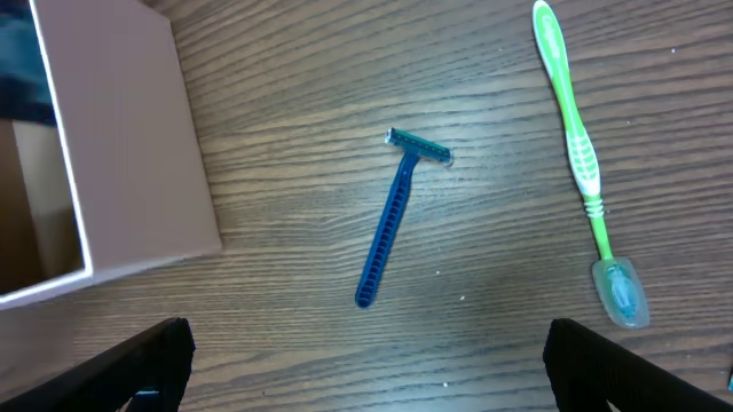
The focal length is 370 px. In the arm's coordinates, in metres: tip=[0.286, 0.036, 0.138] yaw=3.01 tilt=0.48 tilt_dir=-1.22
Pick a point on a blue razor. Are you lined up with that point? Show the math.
Blue razor: pixel (389, 223)
Going straight down, the gripper lands at: (418, 257)
Error right in the picture ≈ -0.018 m
Error up in the picture ≈ 0.021 m
Picture right, in the arm's axes = (cos(yaw), sin(yaw)) = (cos(3.01), sin(3.01)) = (-0.991, 0.131)
Picture up, in the arm's axes = (-sin(yaw), cos(yaw)) = (-0.131, -0.991)
Move = error right × picture right + error up × picture up = -0.018 × (-0.991, 0.131) + 0.021 × (-0.131, -0.991) = (0.015, -0.023) m
Goal = tip + move = (0.286, 0.036) + (0.015, -0.023) = (0.301, 0.013) m
Length of the move = √(0.015² + (-0.023)²) = 0.027 m
Lined up (within 0.02 m)? 0.027 ≥ 0.02, so no
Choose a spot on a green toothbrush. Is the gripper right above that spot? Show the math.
Green toothbrush: pixel (578, 150)
Going straight down, the gripper lands at: (418, 257)
Error right in the picture ≈ 0.089 m
Error up in the picture ≈ 0.064 m
Picture right, in the arm's axes = (cos(yaw), sin(yaw)) = (cos(3.01), sin(3.01)) = (-0.991, 0.131)
Picture up, in the arm's axes = (-sin(yaw), cos(yaw)) = (-0.131, -0.991)
Move = error right × picture right + error up × picture up = 0.089 × (-0.991, 0.131) + 0.064 × (-0.131, -0.991) = (-0.097, -0.052) m
Goal = tip + move = (0.286, 0.036) + (-0.097, -0.052) = (0.189, -0.016) m
Length of the move = √((-0.097)² + (-0.052)²) = 0.110 m
Lined up (within 0.02 m)? 0.110 ≥ 0.02, so no
